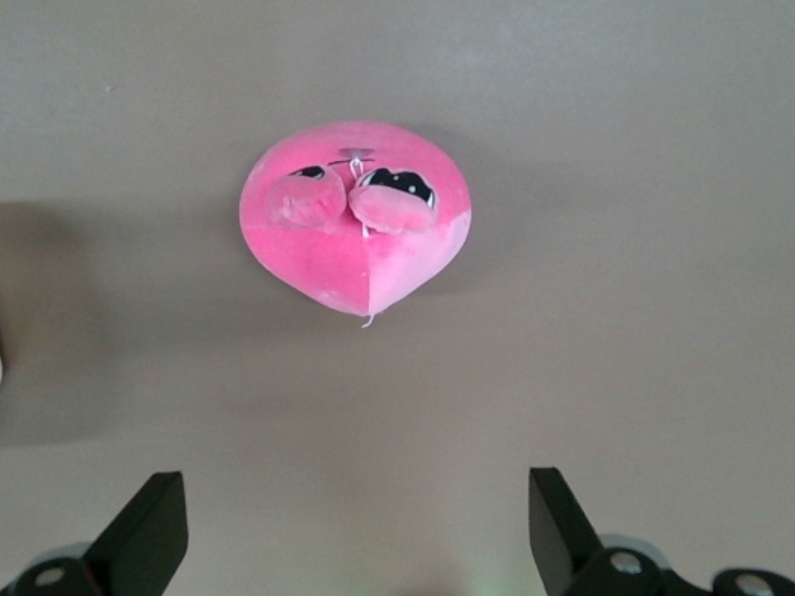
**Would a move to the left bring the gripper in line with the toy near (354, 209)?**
yes

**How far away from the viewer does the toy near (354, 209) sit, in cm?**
36.9 cm, roughly.

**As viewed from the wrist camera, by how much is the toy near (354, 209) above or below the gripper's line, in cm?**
7.1 cm up in the tool frame.

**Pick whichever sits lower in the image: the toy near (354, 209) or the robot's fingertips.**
In the image, the robot's fingertips appear lower than the toy near (354, 209).

